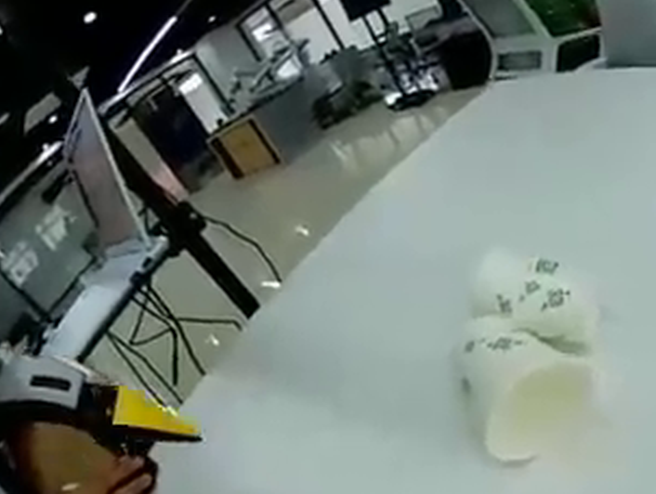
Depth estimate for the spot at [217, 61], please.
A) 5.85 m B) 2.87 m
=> A) 5.85 m
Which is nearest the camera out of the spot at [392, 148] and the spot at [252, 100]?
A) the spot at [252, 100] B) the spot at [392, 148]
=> B) the spot at [392, 148]
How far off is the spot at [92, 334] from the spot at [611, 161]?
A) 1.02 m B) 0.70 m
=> B) 0.70 m
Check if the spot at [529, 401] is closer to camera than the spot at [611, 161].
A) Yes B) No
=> A) Yes
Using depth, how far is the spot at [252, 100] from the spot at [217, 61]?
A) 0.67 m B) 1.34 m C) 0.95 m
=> B) 1.34 m
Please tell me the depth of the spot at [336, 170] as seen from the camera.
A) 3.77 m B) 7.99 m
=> A) 3.77 m
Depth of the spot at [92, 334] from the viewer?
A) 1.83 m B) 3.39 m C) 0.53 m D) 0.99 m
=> C) 0.53 m
